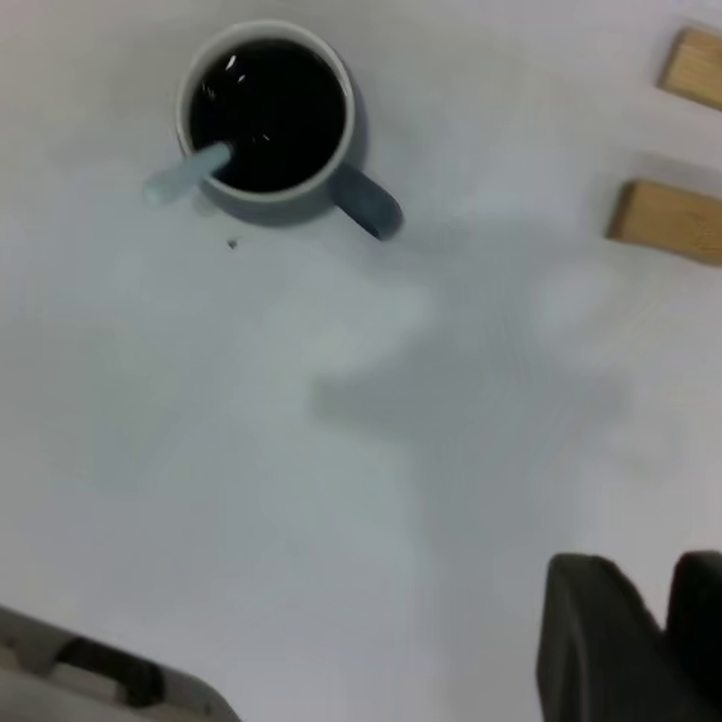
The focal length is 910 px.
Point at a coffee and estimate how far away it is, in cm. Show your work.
Position in the image: (271, 113)
Endpoints: (201, 148), (336, 81)
Size in the image = √((336 − 201)² + (148 − 81)²) = 151 px
True size ≈ 7.0 cm
Distance from the camera = focal length × true size ÷ size in the image = 910 × 7.0 ÷ 151 = 42.2 cm
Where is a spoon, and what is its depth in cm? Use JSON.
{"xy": [184, 173], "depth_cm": 42.0}
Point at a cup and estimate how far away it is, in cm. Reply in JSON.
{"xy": [366, 199], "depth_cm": 40.9}
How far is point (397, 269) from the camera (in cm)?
50.2
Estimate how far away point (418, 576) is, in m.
0.514
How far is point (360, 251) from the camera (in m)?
0.503
